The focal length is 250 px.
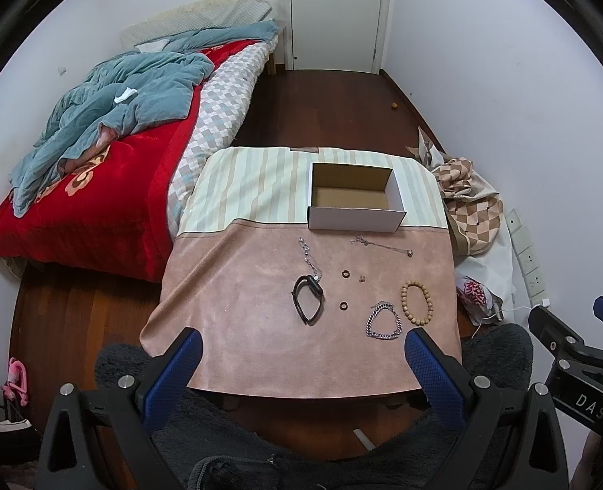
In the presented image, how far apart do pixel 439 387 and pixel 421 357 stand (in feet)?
0.062

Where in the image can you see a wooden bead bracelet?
[416,304]

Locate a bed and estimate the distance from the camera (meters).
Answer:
[99, 178], 0.514 meters

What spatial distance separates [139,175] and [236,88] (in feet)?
1.878

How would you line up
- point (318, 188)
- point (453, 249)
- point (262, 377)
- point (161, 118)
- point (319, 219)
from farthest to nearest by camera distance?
point (453, 249)
point (161, 118)
point (318, 188)
point (319, 219)
point (262, 377)

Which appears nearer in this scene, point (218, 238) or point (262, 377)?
point (262, 377)

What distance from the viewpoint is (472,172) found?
34.57 inches

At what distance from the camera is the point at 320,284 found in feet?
1.393

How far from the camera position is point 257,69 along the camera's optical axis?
1.059 metres

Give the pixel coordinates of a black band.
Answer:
(307, 298)

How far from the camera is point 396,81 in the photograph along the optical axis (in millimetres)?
1707

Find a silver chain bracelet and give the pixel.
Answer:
[384,326]

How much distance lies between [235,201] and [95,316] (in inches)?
36.93

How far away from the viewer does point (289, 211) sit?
1.655 feet

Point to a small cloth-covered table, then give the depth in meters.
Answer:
(236, 346), 0.367 meters

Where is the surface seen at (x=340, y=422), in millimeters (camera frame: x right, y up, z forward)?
(130, -586, 654)

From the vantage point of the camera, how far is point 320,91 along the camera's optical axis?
5.582 ft

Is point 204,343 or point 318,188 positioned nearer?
point 204,343

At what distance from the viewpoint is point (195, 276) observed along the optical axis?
1.343 feet

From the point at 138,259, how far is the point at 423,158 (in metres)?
1.155

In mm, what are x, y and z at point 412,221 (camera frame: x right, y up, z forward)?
(241, 53, 494)

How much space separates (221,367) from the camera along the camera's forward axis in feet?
1.141
